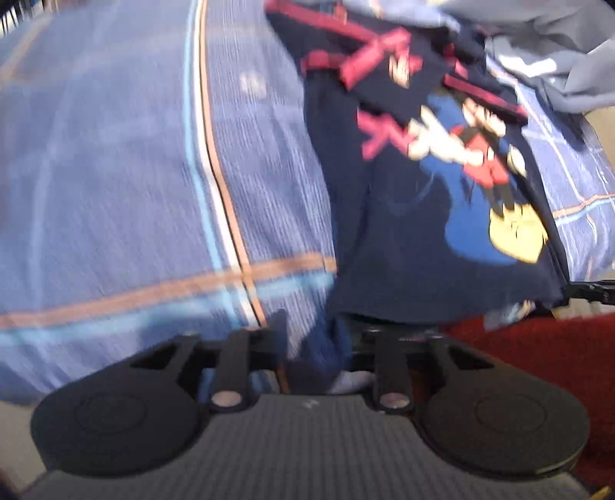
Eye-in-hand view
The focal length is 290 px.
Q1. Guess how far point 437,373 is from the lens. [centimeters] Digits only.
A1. 7.0

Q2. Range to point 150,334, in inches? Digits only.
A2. 6.0

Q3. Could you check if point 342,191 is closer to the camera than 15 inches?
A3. yes

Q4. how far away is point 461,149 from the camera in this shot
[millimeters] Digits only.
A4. 264

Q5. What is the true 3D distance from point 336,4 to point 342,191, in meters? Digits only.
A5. 0.340

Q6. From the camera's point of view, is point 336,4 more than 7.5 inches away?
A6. yes

